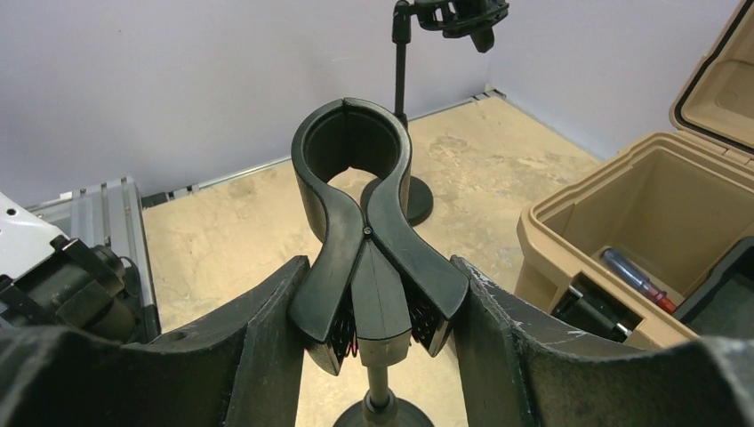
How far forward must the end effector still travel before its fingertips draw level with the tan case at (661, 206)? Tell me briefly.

Roughly 0.223 m ahead of the tips.

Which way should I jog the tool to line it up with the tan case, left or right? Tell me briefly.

right

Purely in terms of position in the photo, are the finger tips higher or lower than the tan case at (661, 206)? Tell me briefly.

In the photo, the finger tips appear lower than the tan case at (661, 206).

